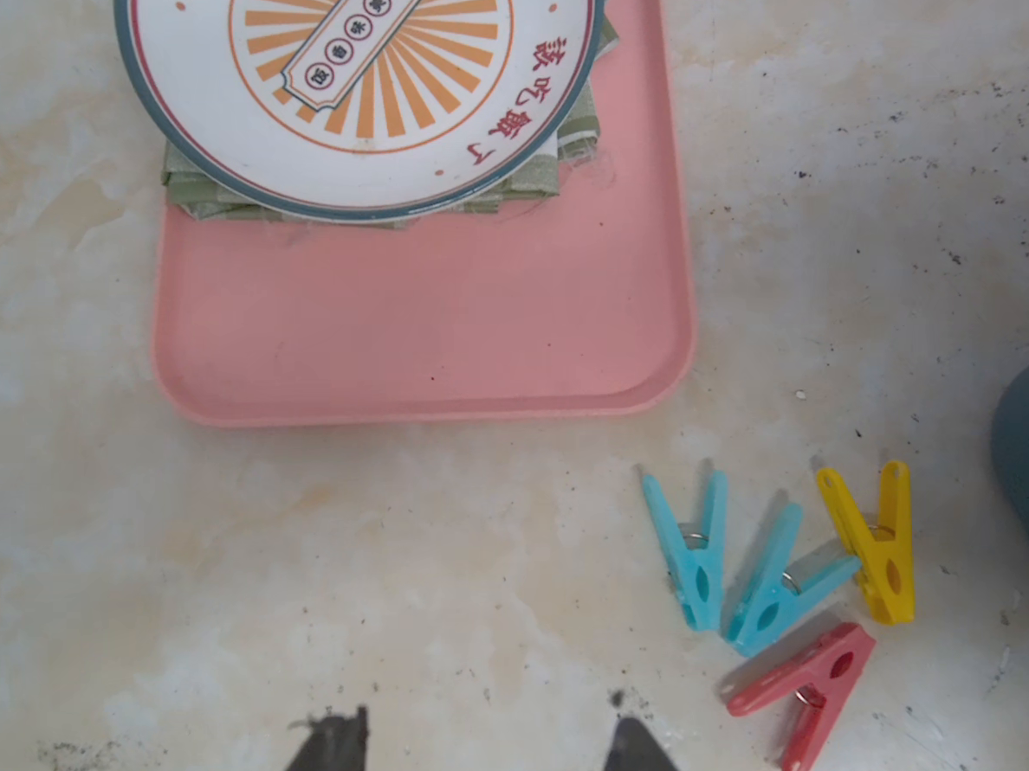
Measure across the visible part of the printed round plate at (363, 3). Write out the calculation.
Actual size ≈ 19.0 cm
Edge pixels: (119, 37), (598, 37)
Size in the image = 598 - 119 = 479 px
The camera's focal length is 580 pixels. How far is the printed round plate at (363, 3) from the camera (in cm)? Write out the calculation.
Distance from the camera = focal length * actual size / size in the image = 580 * 19.0 / 479 = 23.0 cm
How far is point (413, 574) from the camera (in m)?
0.222
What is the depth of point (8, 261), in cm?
25.5
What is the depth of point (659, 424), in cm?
23.2
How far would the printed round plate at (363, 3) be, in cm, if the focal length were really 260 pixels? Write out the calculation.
Distance from the camera = focal length * actual size / size in the image = 260 * 19.0 / 479 = 10.3 cm
